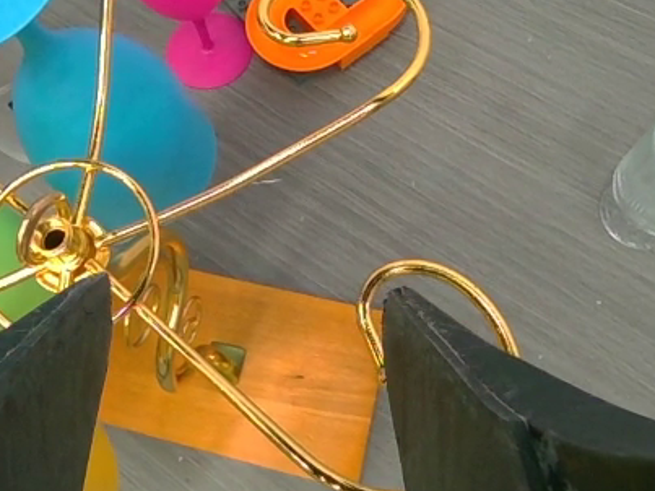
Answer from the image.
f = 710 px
1. Camera distance of the gold rack @ (99, 234)?
Roughly 0.205 meters from the viewpoint.
2. How distant is the gold rack @ (99, 234) from the spot at pixel (529, 101)?
Roughly 0.439 meters.
3. Given 0.3 meters, is the spot at pixel (644, 126) nearer the camera than that?
No
4. Please tell me the depth of the spot at pixel (412, 236) as seen from the camera.
It's about 0.534 meters away.
5. Need to know if the spot at pixel (226, 364) is further from the camera than the spot at pixel (460, 417).
Yes
6. How far does the spot at pixel (65, 36) sit from the spot at pixel (460, 417)?
Around 0.239 meters.
7. Guess how far the spot at pixel (65, 36) is from the lens.
0.270 meters from the camera.
